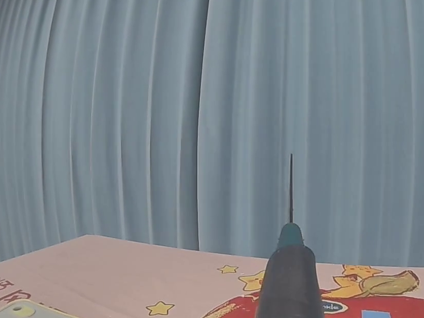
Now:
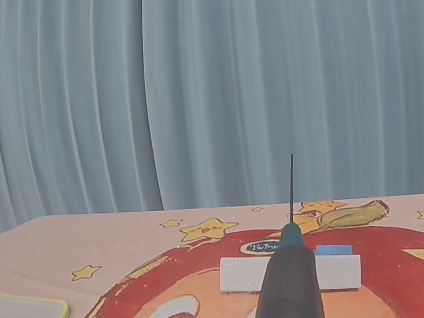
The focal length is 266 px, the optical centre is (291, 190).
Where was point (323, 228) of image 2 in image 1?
[365, 294]
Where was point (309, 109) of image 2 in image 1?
[348, 169]
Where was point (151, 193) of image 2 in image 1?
[189, 227]
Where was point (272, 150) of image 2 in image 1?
[308, 202]
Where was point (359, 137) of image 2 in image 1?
[391, 200]
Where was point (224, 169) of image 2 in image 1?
[261, 214]
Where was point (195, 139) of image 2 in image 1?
[237, 181]
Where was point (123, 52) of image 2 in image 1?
[181, 89]
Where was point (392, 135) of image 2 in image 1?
[422, 201]
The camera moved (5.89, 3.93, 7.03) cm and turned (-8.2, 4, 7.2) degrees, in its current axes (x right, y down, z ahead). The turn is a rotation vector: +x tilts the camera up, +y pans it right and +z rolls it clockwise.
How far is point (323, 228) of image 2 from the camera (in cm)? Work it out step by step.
Same point in image 1: (365, 294)
Lens distortion: too large to triangulate
Depth by eye ~ 33.1 cm
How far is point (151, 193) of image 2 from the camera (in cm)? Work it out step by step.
Same point in image 1: (189, 227)
Lens distortion: too large to triangulate
Depth by eye ~ 98.5 cm
